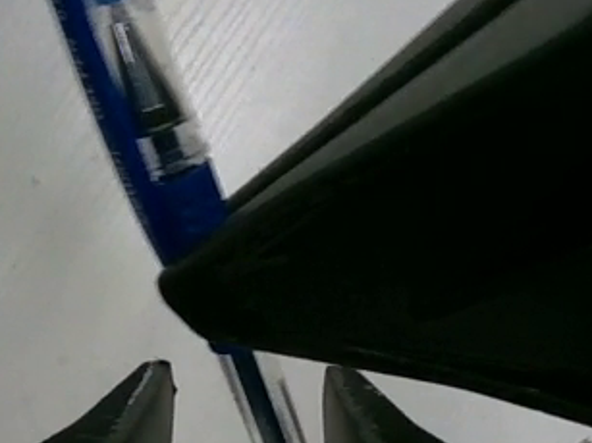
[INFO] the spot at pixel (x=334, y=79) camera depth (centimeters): 29.5
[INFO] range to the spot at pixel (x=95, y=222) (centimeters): 24.6
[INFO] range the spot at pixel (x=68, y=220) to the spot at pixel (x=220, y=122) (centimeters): 6.4
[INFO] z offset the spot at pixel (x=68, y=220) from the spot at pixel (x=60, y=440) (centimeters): 14.2
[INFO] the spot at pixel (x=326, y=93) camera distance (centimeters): 29.4
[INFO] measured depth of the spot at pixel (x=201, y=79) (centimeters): 26.3
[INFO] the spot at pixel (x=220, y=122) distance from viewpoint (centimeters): 26.9
